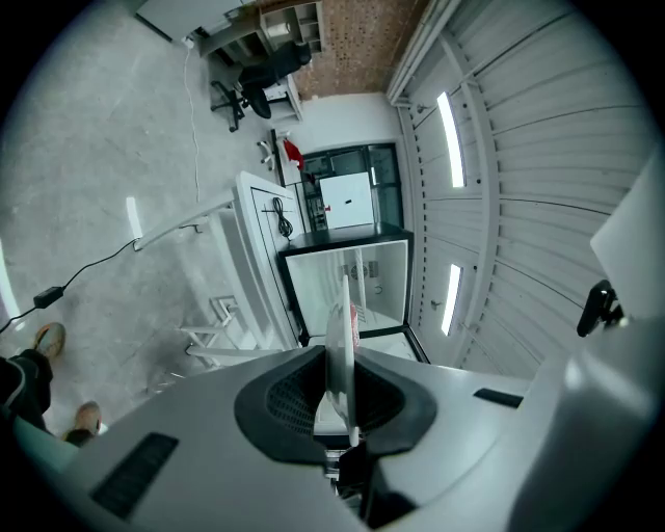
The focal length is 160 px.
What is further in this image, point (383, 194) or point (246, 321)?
point (383, 194)

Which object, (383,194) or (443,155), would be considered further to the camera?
(383,194)

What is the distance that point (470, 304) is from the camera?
5.657 ft

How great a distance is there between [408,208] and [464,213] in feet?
4.86

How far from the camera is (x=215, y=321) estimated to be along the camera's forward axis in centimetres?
100.7

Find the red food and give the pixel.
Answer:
[353,316]

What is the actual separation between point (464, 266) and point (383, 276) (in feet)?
7.14

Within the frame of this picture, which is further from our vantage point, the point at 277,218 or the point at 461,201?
the point at 461,201

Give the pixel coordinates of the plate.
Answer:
(340,342)

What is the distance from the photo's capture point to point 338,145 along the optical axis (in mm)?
2861

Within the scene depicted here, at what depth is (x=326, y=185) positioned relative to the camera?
2.71 m

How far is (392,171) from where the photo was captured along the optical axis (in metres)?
3.14

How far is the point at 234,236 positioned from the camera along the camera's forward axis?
2.013ft

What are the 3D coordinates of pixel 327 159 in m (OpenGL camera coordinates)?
(-0.097, 2.388, -3.154)

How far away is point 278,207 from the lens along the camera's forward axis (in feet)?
2.05

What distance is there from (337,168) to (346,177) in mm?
839

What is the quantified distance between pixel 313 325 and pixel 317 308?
14.6 centimetres

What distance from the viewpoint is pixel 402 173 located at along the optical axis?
3023mm

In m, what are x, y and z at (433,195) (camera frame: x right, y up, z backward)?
(1.913, 1.306, -2.516)
